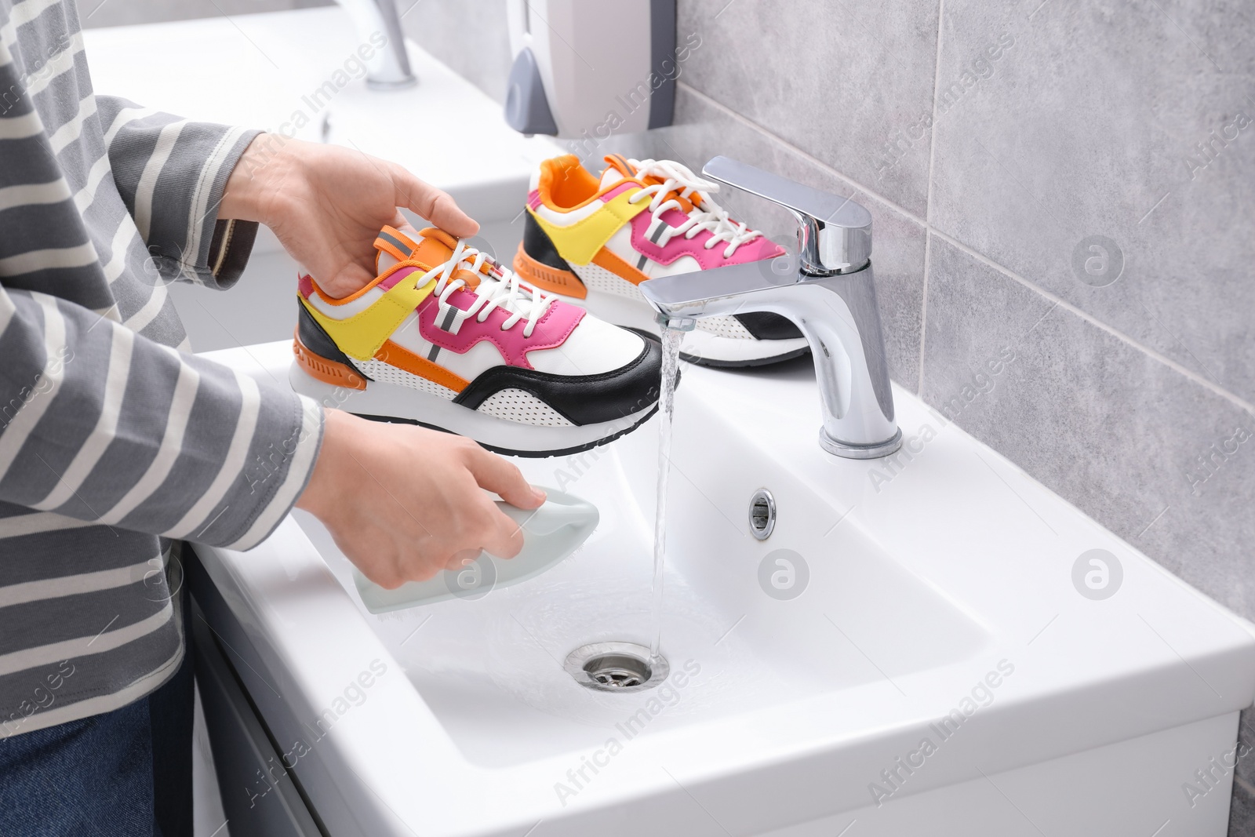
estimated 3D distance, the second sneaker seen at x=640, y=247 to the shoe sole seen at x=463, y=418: 0.18m
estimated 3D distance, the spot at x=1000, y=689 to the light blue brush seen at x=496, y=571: 0.34m
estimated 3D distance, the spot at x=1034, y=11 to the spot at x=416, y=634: 0.57m
